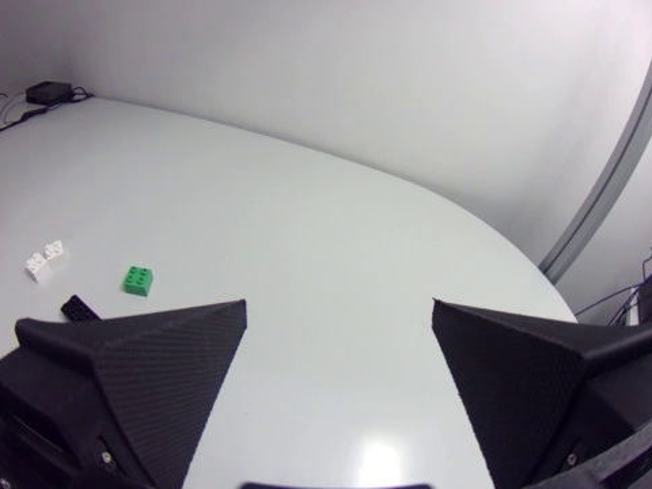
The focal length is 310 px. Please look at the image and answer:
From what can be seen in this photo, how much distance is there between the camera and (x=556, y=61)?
50.9 centimetres

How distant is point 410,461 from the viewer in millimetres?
267

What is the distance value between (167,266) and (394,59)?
64.3 centimetres

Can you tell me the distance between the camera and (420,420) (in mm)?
309

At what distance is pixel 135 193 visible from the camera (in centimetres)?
48.5

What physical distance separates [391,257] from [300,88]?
1.598 feet

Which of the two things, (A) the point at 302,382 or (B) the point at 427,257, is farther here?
(B) the point at 427,257

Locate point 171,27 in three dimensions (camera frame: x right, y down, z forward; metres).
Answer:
(-0.451, -0.601, 0.635)

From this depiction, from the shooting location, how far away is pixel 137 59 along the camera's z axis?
2.305 feet

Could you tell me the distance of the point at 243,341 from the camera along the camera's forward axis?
0.342 metres

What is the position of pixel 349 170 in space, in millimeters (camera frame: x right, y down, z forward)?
(58, -182, 745)

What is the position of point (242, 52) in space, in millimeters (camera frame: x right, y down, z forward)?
(-224, -491, 667)

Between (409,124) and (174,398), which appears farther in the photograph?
(409,124)

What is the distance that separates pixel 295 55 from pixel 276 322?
627mm

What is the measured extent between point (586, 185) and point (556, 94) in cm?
31.3

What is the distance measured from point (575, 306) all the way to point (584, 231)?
68.4 cm

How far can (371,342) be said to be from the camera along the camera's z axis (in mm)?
384

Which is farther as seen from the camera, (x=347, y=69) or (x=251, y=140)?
(x=251, y=140)

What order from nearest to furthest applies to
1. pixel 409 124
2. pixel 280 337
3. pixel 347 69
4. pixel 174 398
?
pixel 174 398, pixel 280 337, pixel 347 69, pixel 409 124

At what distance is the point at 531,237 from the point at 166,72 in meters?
1.242

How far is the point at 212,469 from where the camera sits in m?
0.221

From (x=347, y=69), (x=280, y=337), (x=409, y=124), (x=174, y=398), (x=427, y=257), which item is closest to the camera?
(x=174, y=398)

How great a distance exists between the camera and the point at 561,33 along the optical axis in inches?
17.93
